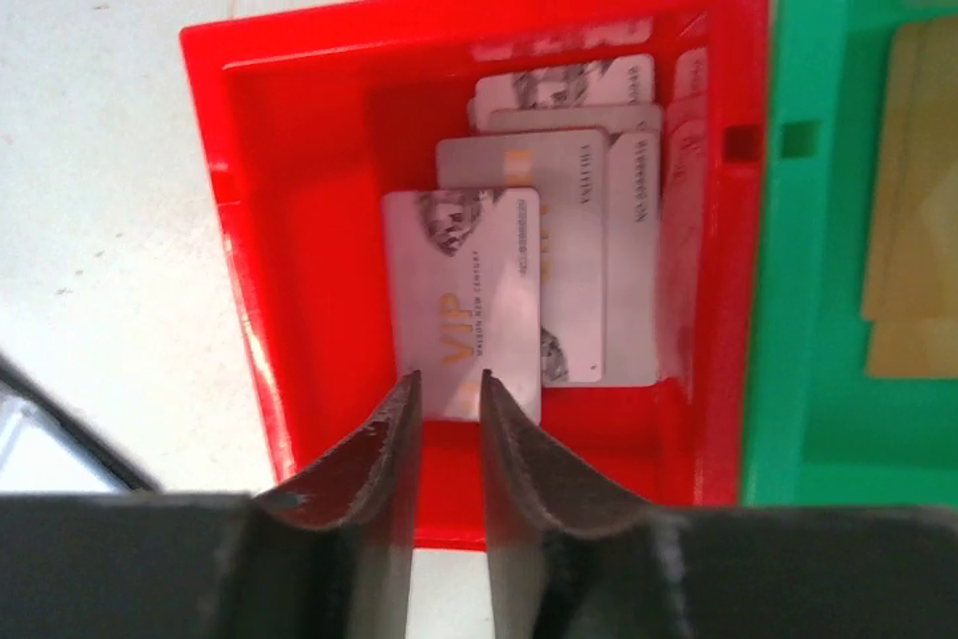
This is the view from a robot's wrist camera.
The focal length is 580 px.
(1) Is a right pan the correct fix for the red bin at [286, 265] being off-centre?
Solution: No.
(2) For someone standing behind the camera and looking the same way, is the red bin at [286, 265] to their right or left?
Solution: Left.
